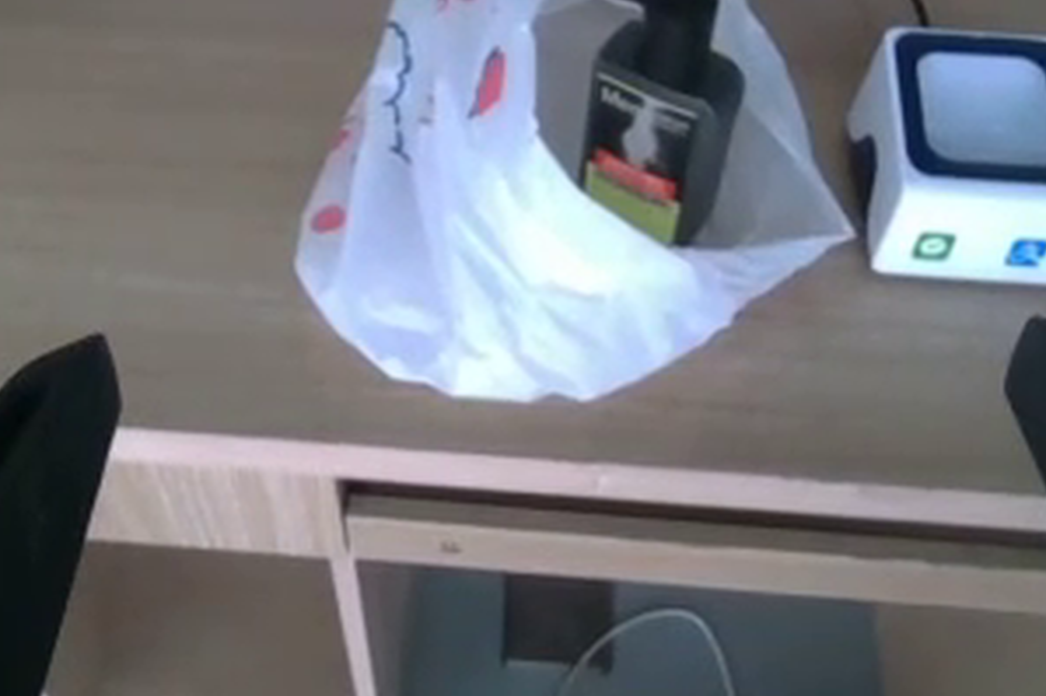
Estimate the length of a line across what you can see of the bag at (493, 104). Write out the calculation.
Real span ≈ 23.5 cm
Endpoints: (319, 177), (742, 2)
Span in the image = √((742 - 319)² + (177 - 2)²) = 458 px
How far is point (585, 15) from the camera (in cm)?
64.3
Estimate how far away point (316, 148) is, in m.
0.618
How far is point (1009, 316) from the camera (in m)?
0.567
